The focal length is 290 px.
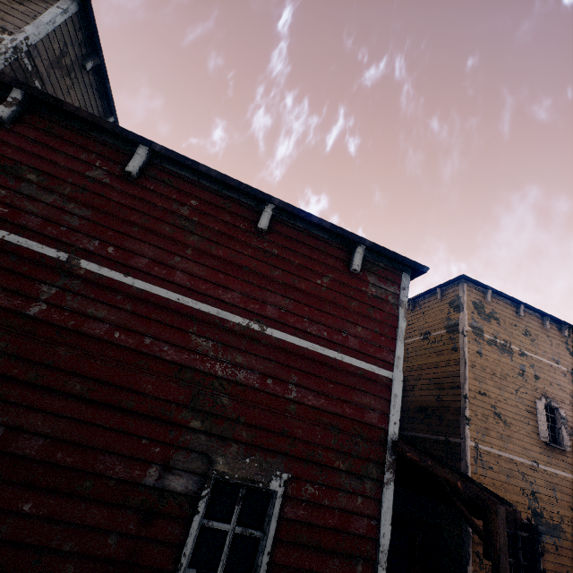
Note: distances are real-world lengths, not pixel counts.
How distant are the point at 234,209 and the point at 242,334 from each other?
2.08 m

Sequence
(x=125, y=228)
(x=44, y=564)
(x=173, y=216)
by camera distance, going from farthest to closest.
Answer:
(x=173, y=216), (x=125, y=228), (x=44, y=564)

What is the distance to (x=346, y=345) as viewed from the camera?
14.8ft

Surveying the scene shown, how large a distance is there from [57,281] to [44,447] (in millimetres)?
1852

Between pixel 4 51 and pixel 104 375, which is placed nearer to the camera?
pixel 104 375

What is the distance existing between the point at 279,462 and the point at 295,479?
0.30 metres

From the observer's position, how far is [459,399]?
991cm

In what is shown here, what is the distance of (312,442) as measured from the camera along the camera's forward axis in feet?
12.6

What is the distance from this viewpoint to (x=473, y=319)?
36.8 feet

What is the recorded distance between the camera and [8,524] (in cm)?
271

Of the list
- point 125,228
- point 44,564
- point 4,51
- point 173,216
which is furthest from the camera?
point 4,51

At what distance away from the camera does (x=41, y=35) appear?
5973 millimetres

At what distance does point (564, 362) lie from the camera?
39.5ft

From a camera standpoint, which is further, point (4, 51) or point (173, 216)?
point (4, 51)

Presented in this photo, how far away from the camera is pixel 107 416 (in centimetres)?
324

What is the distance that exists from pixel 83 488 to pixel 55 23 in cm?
888

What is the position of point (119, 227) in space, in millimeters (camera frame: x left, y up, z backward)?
(2349, 825, -4031)

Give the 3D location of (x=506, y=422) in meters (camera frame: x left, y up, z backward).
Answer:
(-7.64, -4.71, -9.95)

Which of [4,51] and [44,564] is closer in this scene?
[44,564]

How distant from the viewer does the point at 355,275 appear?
507 centimetres

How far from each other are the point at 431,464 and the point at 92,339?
4.86m

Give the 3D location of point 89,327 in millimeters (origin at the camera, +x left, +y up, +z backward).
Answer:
(2404, -496, -3488)

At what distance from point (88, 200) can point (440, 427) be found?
12.1m
